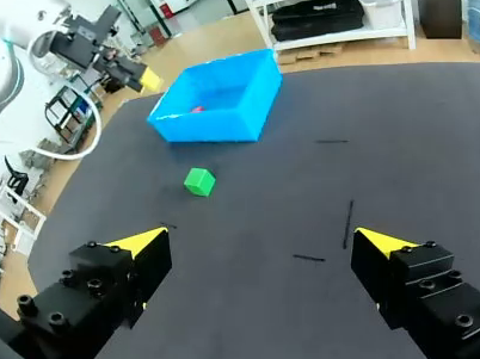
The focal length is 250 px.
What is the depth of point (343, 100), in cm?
39.2
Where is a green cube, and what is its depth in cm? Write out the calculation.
Position in the image: (200, 181)
Edges: (186, 175), (213, 188)
Size in pixels = √((213 - 186)² + (188 - 175)²) = 30 px
True size ≈ 4.6 cm
Depth = focal length · true size / size in pixels = 250 · 4.6 / 30 = 38.3 cm
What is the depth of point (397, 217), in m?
0.243
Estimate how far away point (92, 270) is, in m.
0.058
